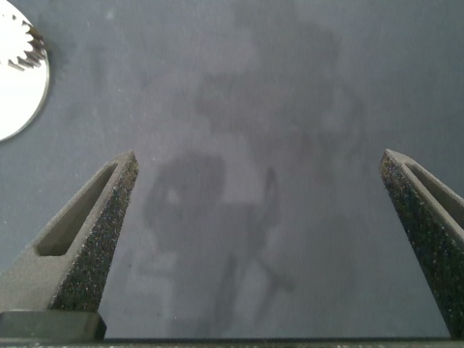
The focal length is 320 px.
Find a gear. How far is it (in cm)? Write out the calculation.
Position in the image: (14, 46)
Edge pixels: (3, 63), (26, 22)
Apparent size = sqrt((26 - 3)^2 + (63 - 22)^2) = 47 px
Physical size ≈ 3.9 cm
Distance = focal length * physical size / apparent size = 320 * 3.9 / 47 = 26.6 cm
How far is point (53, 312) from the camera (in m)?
0.064
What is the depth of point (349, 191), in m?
0.327
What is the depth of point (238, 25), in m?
0.305
